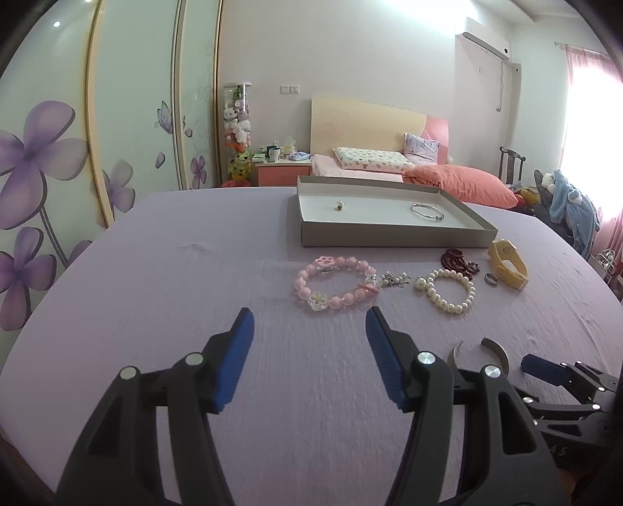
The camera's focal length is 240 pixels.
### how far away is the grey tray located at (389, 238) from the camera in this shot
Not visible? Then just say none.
~0.295m

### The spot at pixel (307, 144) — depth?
~2.112m

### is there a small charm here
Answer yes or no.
yes

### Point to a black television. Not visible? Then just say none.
none

